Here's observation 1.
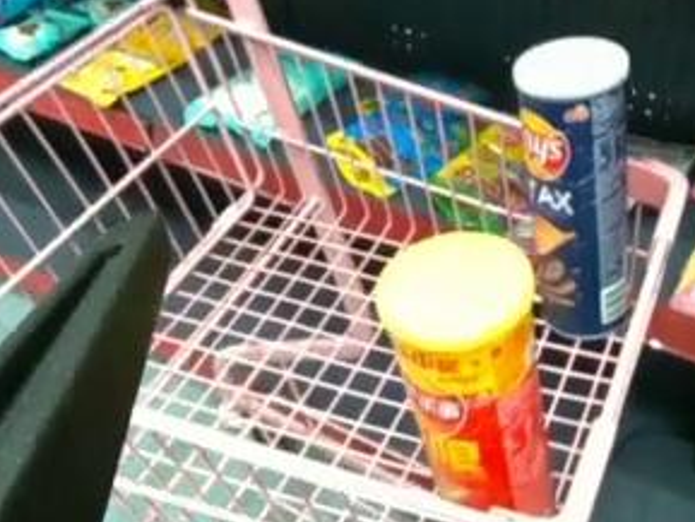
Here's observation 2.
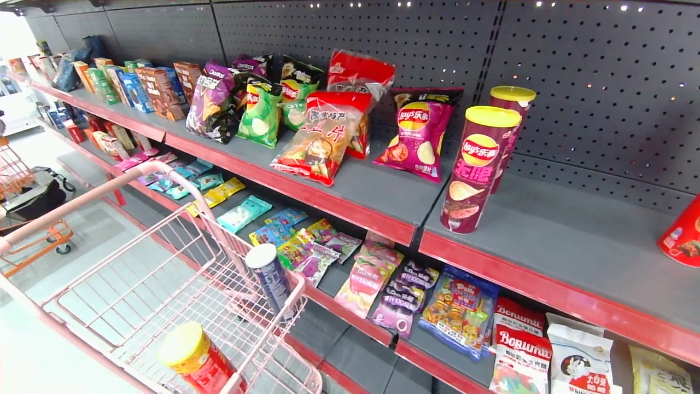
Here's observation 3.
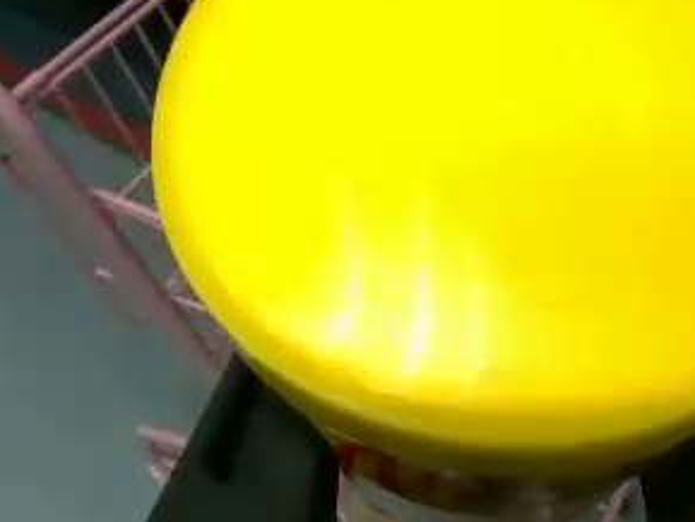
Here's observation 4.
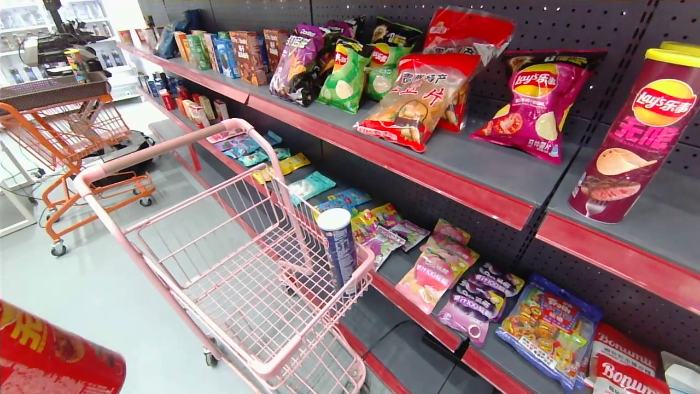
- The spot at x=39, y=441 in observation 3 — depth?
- 1262 millimetres
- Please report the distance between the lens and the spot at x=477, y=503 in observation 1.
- 392 millimetres
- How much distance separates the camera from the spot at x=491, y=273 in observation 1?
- 341 millimetres
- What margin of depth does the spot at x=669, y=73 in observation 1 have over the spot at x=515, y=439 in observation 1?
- 515 millimetres
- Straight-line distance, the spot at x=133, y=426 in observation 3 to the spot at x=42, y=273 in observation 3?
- 370 millimetres
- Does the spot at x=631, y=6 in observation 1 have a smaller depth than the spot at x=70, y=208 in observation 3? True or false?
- False
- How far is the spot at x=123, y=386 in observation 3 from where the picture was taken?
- 1299 millimetres
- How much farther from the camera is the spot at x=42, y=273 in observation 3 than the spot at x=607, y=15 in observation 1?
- 564 millimetres
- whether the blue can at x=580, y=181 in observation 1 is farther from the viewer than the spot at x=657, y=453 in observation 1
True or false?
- False
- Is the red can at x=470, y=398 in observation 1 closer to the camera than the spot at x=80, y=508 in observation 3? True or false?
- True
